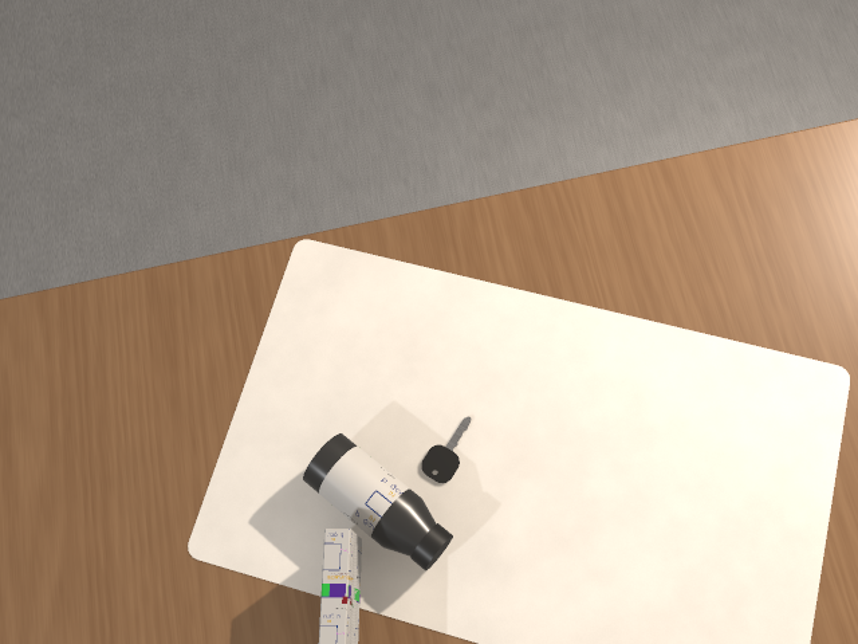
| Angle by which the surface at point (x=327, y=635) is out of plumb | 89° |
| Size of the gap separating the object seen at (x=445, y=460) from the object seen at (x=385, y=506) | 0.021 meters |
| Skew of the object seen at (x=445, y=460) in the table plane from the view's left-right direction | 57° |
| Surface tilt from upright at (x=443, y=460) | 90° |
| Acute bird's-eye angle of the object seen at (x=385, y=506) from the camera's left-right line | 39° |
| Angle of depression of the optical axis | 70° |
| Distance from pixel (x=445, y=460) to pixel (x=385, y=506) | 0.067 meters |
